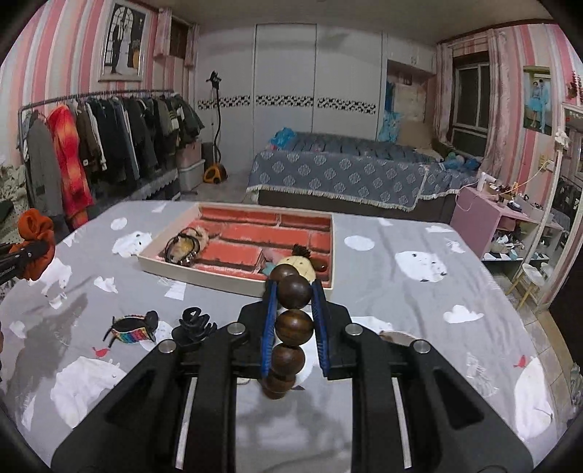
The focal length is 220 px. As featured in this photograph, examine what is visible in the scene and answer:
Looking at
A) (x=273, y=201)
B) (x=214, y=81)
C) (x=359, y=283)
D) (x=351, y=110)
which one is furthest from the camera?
(x=351, y=110)

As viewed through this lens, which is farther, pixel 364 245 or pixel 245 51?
pixel 245 51

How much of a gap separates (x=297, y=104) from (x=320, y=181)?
217.1 centimetres

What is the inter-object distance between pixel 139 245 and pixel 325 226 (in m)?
0.414

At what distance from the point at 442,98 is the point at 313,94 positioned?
1.969 m

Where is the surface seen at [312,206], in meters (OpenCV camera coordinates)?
(0.154, -0.183, 1.615)

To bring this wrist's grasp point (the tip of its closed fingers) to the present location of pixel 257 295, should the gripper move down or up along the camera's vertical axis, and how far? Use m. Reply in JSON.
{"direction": "down", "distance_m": 0.056}

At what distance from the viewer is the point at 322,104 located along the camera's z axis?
117.85 inches

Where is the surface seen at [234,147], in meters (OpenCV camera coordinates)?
(-0.915, -1.365, 3.385)

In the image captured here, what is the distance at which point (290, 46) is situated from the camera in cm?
253.7

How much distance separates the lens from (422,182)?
146.7cm

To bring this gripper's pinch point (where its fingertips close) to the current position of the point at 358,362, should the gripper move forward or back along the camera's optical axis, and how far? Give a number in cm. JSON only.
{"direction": "back", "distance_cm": 7.0}

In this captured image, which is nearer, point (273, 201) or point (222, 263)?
point (222, 263)

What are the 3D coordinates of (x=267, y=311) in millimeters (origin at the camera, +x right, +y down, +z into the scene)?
(-10, 32, 87)

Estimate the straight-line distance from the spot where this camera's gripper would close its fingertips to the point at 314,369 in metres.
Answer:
0.146

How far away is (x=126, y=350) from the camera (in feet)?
0.660

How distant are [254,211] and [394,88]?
11.871ft

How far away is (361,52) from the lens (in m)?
2.475

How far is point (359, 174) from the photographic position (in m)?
1.491

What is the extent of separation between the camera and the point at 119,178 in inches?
55.38

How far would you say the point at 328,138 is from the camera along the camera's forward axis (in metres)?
3.074

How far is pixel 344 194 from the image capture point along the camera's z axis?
155.9 centimetres

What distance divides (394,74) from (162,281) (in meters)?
4.060

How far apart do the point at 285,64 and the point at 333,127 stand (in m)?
1.258

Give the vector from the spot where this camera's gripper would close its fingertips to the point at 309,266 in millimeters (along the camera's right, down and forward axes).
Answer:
(26, 14, 192)

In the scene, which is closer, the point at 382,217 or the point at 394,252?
the point at 394,252

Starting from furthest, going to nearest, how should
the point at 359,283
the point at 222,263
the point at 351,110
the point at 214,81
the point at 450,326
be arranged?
the point at 351,110 → the point at 214,81 → the point at 222,263 → the point at 359,283 → the point at 450,326
